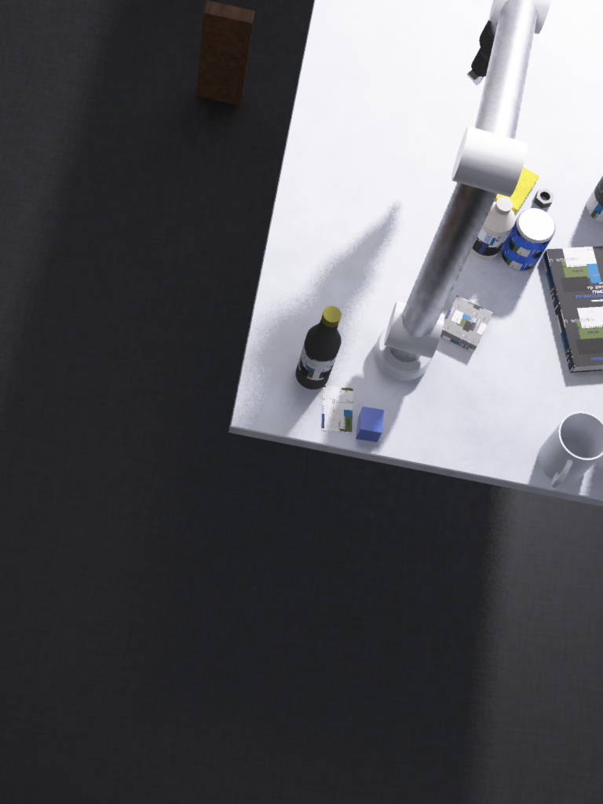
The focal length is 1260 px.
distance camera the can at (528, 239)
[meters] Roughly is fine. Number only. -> 2.3
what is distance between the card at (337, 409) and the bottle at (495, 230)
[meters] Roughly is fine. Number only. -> 0.4
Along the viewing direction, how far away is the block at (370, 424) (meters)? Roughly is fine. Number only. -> 2.2
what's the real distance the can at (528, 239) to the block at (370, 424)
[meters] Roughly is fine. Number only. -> 0.5
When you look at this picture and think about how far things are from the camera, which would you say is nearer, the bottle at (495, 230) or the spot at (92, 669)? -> bottle at (495, 230)
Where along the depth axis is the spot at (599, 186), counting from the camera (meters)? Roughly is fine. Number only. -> 2.4
